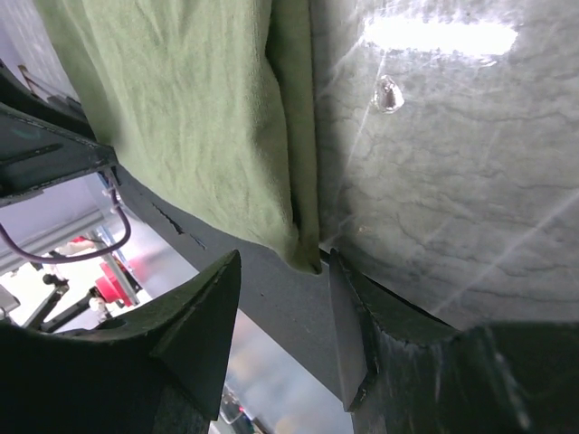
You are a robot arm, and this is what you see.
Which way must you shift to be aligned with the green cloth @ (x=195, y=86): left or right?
left
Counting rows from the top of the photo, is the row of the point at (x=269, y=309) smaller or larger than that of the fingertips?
larger
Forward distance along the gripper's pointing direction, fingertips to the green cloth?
about 0.044 metres
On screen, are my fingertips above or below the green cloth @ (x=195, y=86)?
below
